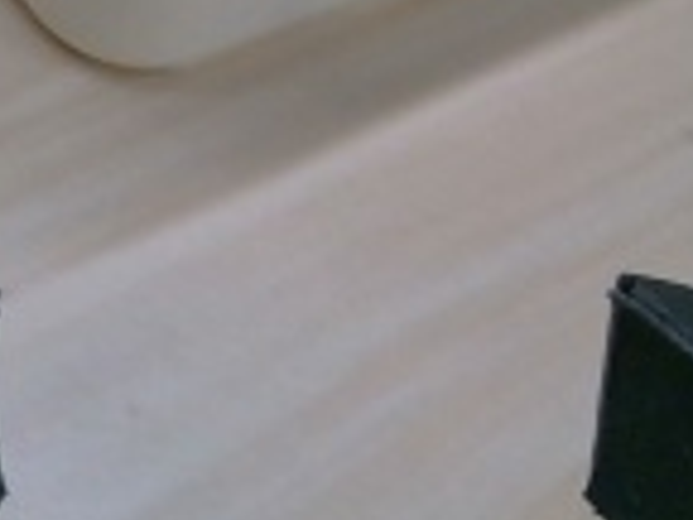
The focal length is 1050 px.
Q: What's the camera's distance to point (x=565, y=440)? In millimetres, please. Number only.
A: 210
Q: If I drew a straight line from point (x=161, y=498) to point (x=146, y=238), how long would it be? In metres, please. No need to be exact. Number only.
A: 0.05
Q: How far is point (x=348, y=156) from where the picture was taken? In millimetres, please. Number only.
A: 229
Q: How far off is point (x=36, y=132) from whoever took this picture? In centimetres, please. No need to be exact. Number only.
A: 20
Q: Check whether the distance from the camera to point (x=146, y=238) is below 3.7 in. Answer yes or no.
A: no
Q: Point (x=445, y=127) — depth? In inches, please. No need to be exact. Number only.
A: 10
